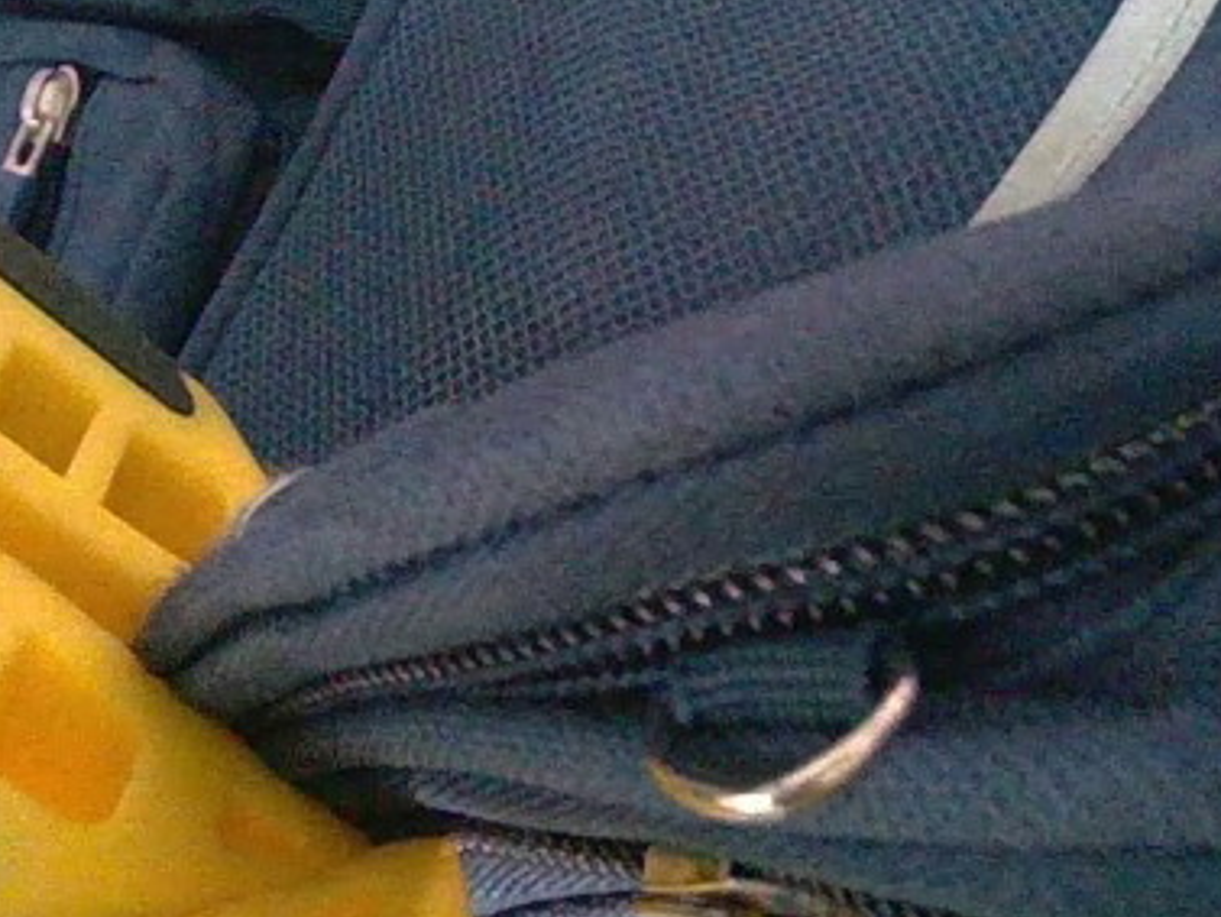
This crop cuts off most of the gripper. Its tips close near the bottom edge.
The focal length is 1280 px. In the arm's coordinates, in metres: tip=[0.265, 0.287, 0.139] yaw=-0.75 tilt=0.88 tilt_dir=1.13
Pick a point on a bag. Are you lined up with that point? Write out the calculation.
Bag: pixel (1144, 584)
Going straight down, the gripper lands at: (676, 900)
Error right in the image ≈ 0.035 m
Error up in the image ≈ 0.019 m
Image right, in the arm's axes = (cos(yaw), sin(yaw)) = (cos(-0.75), sin(-0.75)) = (0.732, -0.682)
Image up, in the arm's axes = (-sin(yaw), cos(yaw)) = (0.682, 0.732)
Move = error right × image right + error up × image up = 0.035 × (0.732, -0.682) + 0.019 × (0.682, 0.732) = (0.039, -0.010) m
Goal = tip + move = (0.265, 0.287) + (0.039, -0.010) = (0.304, 0.277) m
Distance to move = √(0.039² + (-0.010)²) = 0.040 m
Lined up (within 0.02 m)? 0.040 ≥ 0.02, so no
